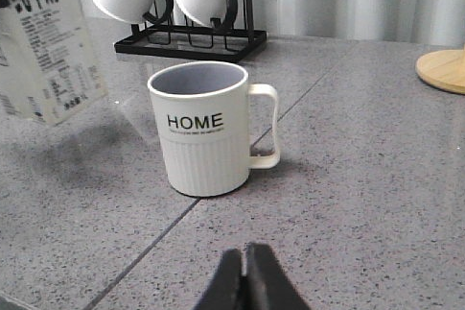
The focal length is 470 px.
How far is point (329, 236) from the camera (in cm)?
35.2
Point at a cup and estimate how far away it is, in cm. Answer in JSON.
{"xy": [200, 98], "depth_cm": 35.5}
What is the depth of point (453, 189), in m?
0.394
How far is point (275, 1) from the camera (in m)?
0.814
